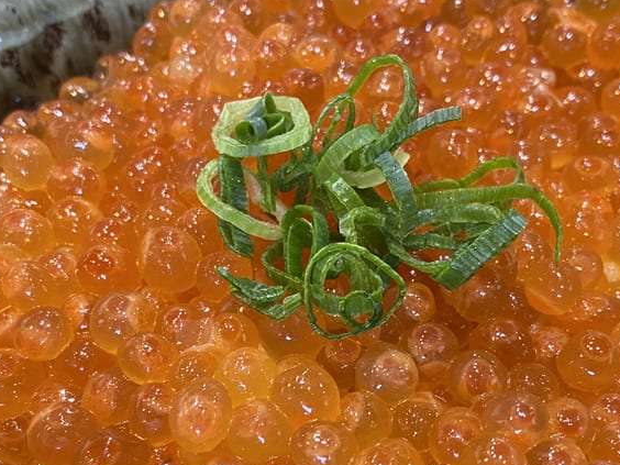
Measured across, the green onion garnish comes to 4 cm.
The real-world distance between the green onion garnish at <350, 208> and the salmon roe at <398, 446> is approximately 3 cm.
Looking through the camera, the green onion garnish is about 14 cm away.
